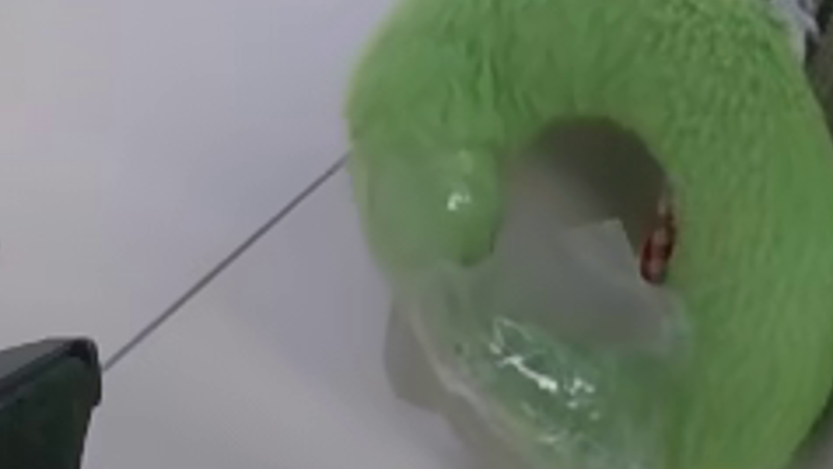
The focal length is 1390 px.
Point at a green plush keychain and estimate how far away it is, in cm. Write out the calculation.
Position in the image: (551, 26)
Opposite edges: (406, 301), (822, 127)
Span in the image = √((822 - 406)² + (301 - 127)²) = 451 px
True span ≈ 5.6 cm
Depth = focal length · true span / span in the image = 1390 · 5.6 / 451 = 17.3 cm
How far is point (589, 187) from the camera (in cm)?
17.8
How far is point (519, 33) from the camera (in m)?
0.165
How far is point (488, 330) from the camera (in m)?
0.177
